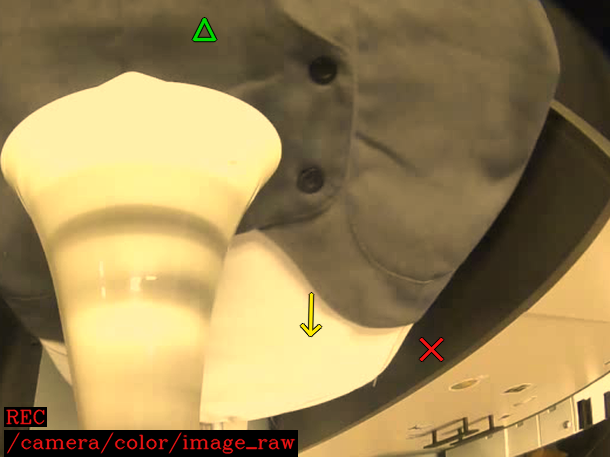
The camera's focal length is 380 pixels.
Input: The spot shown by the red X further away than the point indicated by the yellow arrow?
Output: yes
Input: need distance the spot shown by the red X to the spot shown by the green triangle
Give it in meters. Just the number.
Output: 0.407
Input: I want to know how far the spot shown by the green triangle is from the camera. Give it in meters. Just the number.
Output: 0.170
